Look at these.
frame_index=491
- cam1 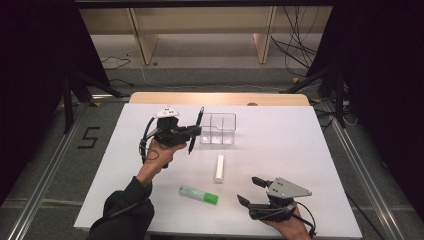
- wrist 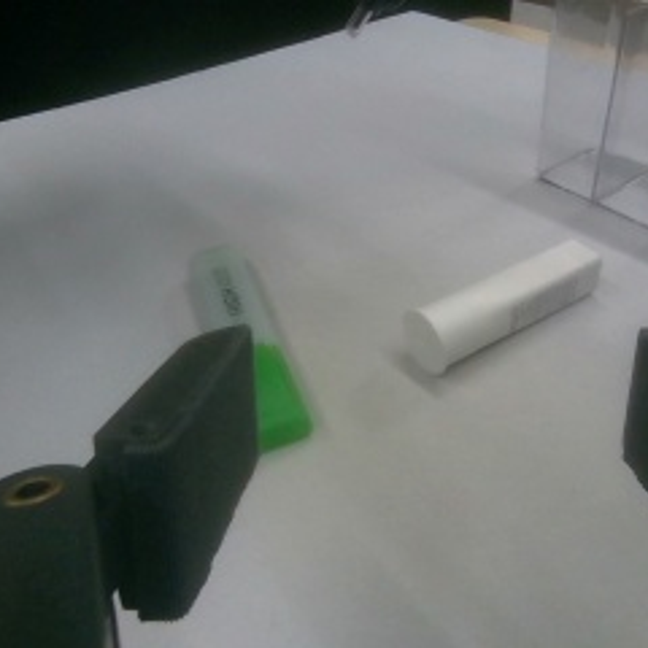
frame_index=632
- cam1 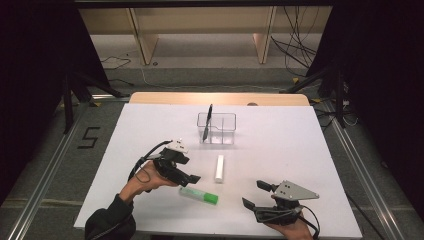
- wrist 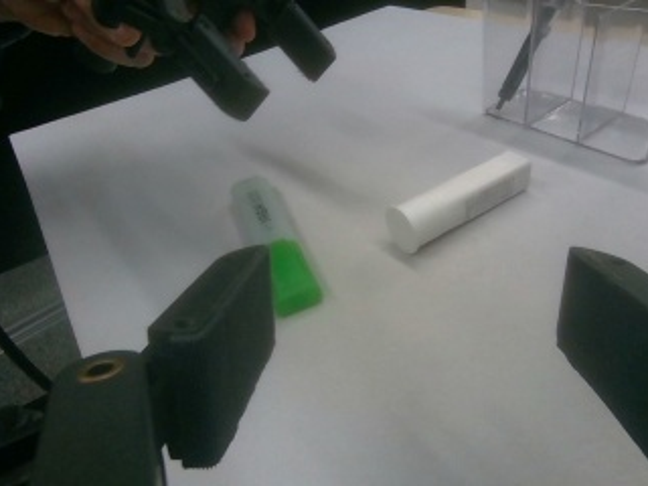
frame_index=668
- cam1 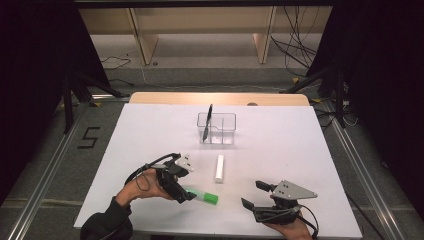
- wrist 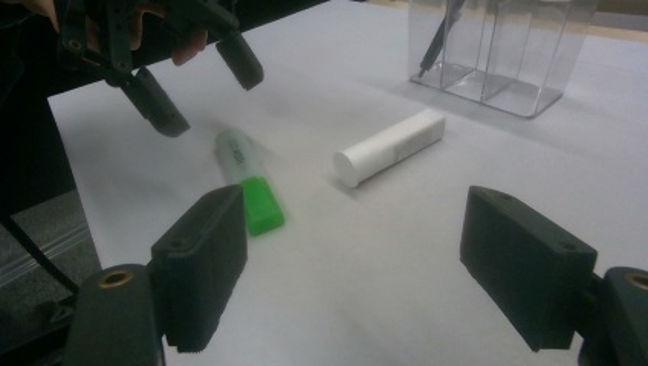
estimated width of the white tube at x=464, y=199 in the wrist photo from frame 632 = 2.4 cm
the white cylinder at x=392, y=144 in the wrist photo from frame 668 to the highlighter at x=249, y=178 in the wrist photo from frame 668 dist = 10.1 cm
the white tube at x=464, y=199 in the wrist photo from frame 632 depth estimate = 23.4 cm
